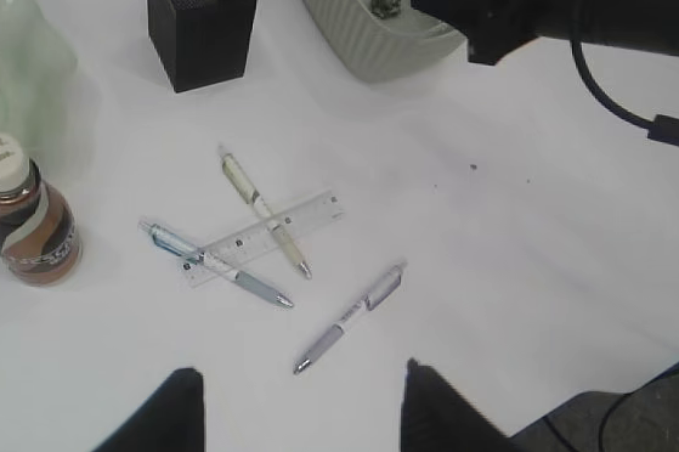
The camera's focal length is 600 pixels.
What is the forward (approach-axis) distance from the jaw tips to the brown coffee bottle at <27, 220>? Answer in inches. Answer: 10.5
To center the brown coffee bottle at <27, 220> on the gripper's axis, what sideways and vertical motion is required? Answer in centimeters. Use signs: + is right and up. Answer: -17.5, -4.8
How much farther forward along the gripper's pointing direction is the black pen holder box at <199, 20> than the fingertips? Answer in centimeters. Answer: 42.1
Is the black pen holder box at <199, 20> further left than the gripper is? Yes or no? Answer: Yes.
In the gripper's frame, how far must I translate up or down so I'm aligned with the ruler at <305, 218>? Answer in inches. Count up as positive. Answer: -3.8
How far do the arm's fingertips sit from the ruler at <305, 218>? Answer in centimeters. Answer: 43.4
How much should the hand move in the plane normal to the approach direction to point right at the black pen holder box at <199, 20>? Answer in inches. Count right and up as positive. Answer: -3.2, 2.9
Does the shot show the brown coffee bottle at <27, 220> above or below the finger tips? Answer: Above.
